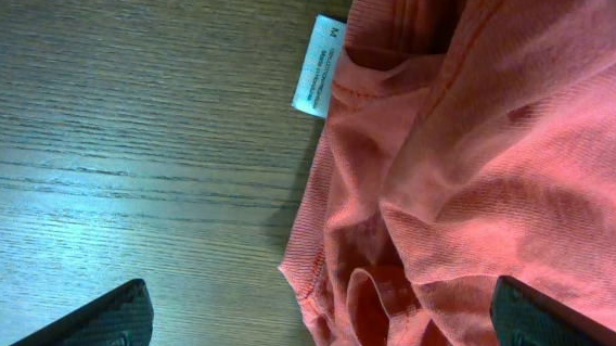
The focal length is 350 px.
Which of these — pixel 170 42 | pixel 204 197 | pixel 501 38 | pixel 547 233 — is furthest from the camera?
pixel 204 197

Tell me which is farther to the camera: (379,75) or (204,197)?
(204,197)

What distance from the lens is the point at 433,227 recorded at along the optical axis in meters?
0.11

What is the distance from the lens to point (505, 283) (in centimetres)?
8.7

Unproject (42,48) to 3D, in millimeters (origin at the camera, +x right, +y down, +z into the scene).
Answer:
(-93, -44, 127)

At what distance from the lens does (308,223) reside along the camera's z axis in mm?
153

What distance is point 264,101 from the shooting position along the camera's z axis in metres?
0.13

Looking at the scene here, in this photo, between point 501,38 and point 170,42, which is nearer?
point 501,38

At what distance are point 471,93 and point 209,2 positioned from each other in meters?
0.09

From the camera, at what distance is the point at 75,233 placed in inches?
6.46

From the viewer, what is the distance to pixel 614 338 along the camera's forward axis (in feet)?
0.19

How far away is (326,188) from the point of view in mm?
145

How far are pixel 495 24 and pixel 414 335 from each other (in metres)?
0.11

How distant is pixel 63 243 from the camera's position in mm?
167

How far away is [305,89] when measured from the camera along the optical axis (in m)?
0.13

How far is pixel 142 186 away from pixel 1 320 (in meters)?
0.12

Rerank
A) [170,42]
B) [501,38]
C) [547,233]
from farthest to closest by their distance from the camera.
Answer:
[170,42] > [547,233] > [501,38]

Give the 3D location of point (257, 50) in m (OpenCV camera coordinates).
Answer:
(-0.017, -0.043, 0.124)

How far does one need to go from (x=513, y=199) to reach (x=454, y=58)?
0.146 ft

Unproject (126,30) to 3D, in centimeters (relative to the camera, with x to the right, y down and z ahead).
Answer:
(-6.2, -4.9, 12.3)

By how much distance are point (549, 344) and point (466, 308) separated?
0.162ft

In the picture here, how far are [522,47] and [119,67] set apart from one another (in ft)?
0.42

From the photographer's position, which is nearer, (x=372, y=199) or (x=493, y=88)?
(x=493, y=88)
